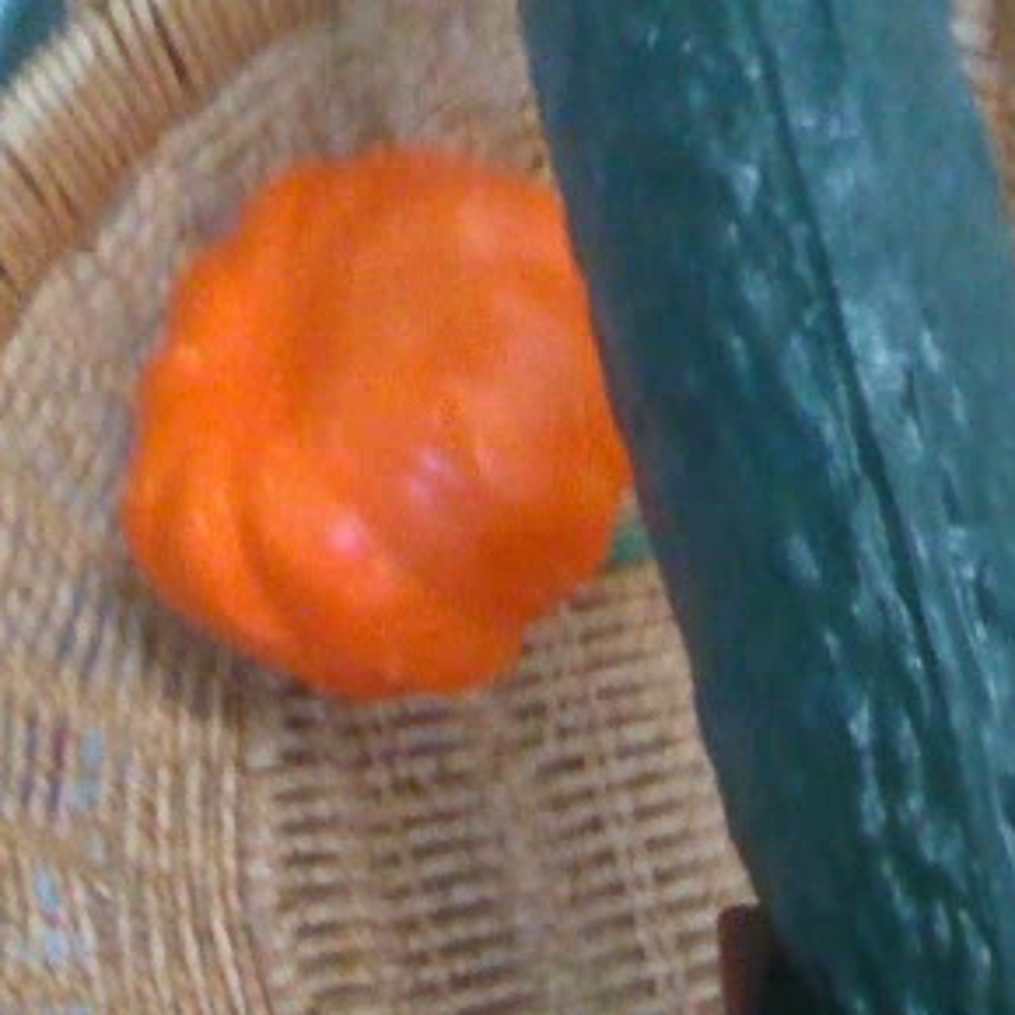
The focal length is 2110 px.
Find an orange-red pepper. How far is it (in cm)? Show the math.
Location: (379, 477)
Edge pixels: (303, 680), (476, 162)
Size in the image = sqrt((476 - 303)**2 + (680 - 162)**2) = 546 px
True size ~ 8.3 cm
Depth = focal length * true size / size in the image = 2110 * 8.3 / 546 = 32.1 cm
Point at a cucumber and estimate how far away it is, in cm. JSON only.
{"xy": [768, 138], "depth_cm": 15.6}
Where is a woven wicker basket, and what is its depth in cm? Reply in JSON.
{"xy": [131, 936], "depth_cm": 32.8}
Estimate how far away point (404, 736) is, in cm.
33.9
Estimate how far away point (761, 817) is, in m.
0.16
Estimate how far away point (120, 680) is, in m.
0.34
